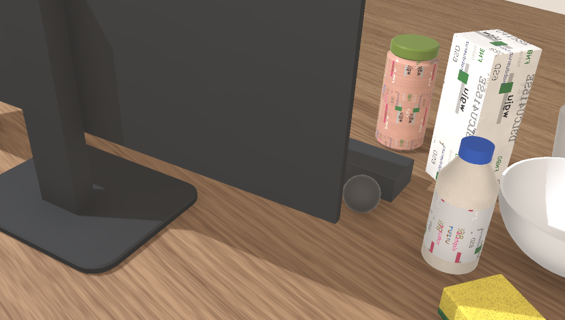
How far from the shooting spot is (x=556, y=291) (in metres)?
0.54

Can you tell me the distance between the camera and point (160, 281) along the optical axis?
52.8 cm

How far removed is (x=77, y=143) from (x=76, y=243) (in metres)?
0.10

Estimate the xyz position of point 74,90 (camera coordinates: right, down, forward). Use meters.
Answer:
(-0.201, -0.067, 0.537)

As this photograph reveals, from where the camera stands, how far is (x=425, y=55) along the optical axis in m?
0.69

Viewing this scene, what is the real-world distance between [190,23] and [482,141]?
0.28 metres

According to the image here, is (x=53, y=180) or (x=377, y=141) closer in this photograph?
(x=53, y=180)

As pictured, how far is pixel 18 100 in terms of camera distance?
1.973 ft

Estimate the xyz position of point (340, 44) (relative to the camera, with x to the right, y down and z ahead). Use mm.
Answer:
(40, -79, 381)

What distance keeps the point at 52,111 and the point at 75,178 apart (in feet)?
0.25

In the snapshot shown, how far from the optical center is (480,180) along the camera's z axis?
0.51 m

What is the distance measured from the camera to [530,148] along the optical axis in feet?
8.79

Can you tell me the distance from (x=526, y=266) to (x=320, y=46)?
341 mm

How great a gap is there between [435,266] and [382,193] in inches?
4.83

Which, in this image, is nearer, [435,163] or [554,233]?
[554,233]

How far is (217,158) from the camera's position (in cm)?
48.8

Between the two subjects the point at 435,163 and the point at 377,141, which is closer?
the point at 435,163

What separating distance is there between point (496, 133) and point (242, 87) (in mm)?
333

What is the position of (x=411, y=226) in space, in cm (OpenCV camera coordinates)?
(14.3, 7.4, 61.7)

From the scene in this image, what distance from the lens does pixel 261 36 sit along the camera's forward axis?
41.0 centimetres

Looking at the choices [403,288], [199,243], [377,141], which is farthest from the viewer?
[377,141]

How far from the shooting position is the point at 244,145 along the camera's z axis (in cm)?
46.5

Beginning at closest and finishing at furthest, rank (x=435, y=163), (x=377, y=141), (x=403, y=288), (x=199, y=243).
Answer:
(x=403, y=288)
(x=199, y=243)
(x=435, y=163)
(x=377, y=141)
